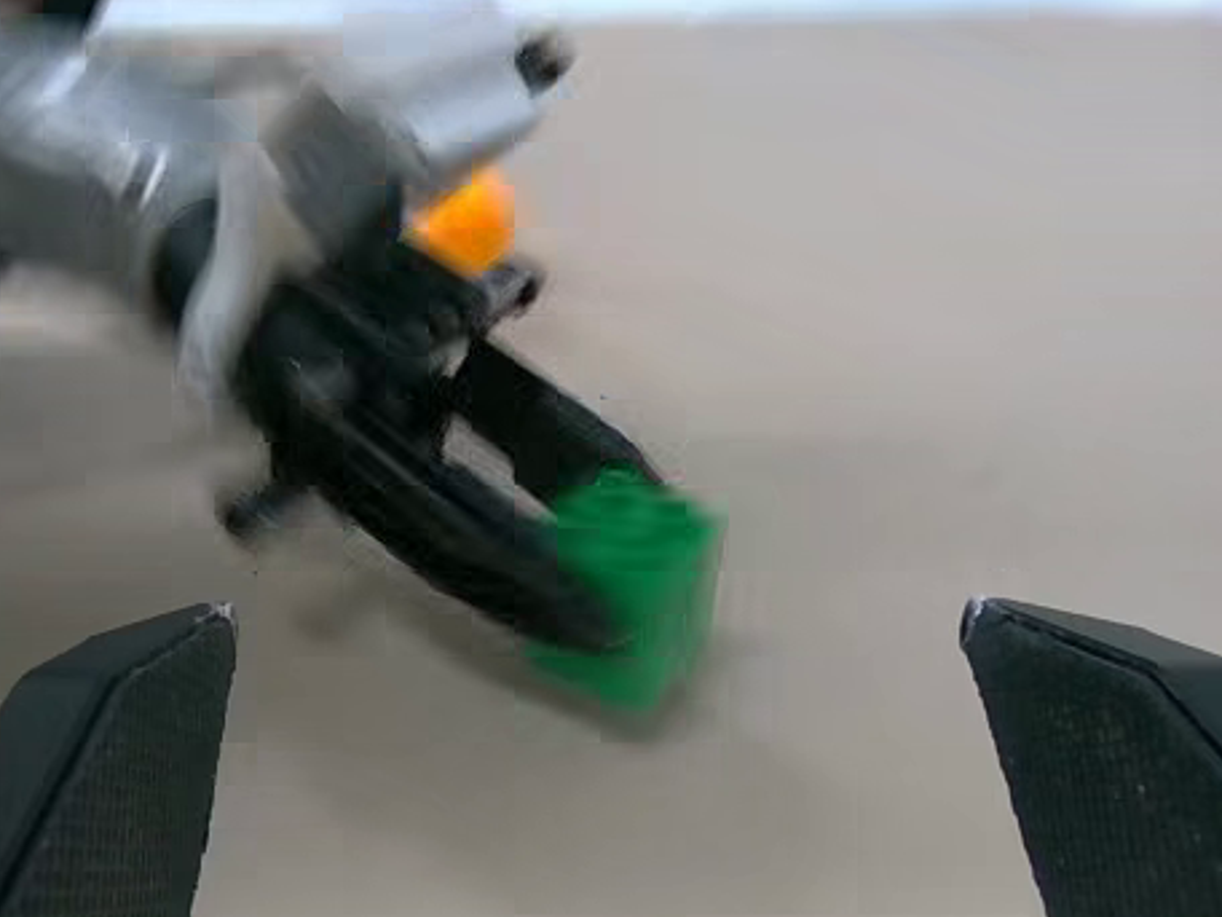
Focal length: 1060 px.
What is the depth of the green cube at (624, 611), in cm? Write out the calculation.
Real size ≈ 5.3 cm
Endpoints: (611, 704), (645, 478)
Size in the image = sqrt((645 - 611)^2 + (704 - 478)^2) = 229 px
Depth = focal length * real size / size in the image = 1060 * 5.3 / 229 = 24.5 cm
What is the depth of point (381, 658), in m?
0.258
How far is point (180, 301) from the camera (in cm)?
24.7
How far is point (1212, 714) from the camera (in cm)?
7.2
